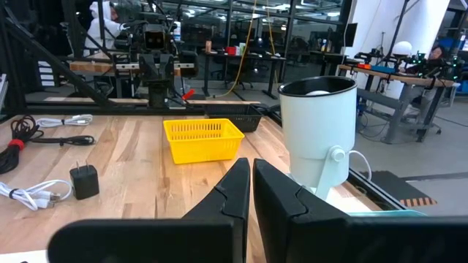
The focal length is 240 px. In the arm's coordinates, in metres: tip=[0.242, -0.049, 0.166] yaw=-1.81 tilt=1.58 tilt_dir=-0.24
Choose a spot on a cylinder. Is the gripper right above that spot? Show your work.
Cylinder: pixel (317, 98)
Spot straight below the gripper: below the image
Offset right in the image ~ 0.096 m
Offset up in the image ~ 0.198 m
Image right, in the arm's axes = (cos(yaw), sin(yaw)) = (cos(-1.81), sin(-1.81)) = (-0.237, -0.972)
Image up, in the arm's axes = (-sin(yaw), cos(yaw)) = (0.972, -0.237)
Move = offset right * image right + offset up * image up = 0.096 * (-0.237, -0.972) + 0.198 * (0.972, -0.237) = (0.170, -0.140) m
Target = tip + move = (0.242, -0.049) + (0.170, -0.140) = (0.412, -0.189) m
Distance to move = sqrt(0.170**2 + (-0.140)**2) = 0.220 m
Lined up (within 0.02 m)? 0.220 >= 0.02, so no
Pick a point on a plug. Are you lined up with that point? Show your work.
Plug: pixel (83, 174)
Spot straight below the gripper: below the image
Offset right in the image ~ -0.221 m
Offset up in the image ~ 0.205 m
Image right, in the arm's axes = (cos(yaw), sin(yaw)) = (cos(-1.81), sin(-1.81)) = (-0.237, -0.972)
Image up, in the arm's axes = (-sin(yaw), cos(yaw)) = (0.972, -0.237)
Move = offset right * image right + offset up * image up = -0.221 * (-0.237, -0.972) + 0.205 * (0.972, -0.237) = (0.252, 0.166) m
Target = tip + move = (0.242, -0.049) + (0.252, 0.166) = (0.494, 0.117) m
Distance to move = sqrt(0.252**2 + 0.166**2) = 0.302 m
Lined up (within 0.02 m)? 0.302 >= 0.02, so no
